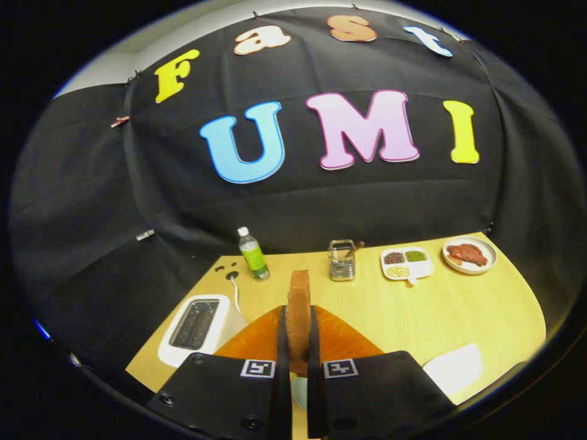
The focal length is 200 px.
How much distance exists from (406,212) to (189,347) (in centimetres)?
75.9

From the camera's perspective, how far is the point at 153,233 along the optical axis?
0.837 meters

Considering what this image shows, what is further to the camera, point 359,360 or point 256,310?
point 256,310

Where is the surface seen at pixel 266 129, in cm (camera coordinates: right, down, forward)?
(-9.4, -35.2, 61.0)

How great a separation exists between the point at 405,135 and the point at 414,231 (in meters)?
0.406

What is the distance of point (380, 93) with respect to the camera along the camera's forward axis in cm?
48.4

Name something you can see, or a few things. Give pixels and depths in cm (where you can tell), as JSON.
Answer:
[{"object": "white divided dish", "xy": [406, 264], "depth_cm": 51.0}, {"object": "small wire rack", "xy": [342, 260]}, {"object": "clear bottle", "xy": [253, 254]}, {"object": "white toaster", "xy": [197, 329], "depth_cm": 26.5}, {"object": "white tray", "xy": [454, 368]}, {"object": "round white plate", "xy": [486, 247]}]

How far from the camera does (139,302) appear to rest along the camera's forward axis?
65.5 cm

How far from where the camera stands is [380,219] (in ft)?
2.211

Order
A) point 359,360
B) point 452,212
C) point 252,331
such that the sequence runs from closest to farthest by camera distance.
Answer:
point 359,360 → point 252,331 → point 452,212

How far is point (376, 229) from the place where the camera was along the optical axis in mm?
691

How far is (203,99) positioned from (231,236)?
0.677 m

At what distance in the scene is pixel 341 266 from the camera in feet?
1.783

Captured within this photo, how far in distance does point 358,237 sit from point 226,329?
585mm

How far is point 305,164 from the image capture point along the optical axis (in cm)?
64.2

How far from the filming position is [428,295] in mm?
390

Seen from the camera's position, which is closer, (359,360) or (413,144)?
(359,360)

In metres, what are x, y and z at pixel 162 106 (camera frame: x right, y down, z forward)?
(-0.604, -0.600, 0.615)
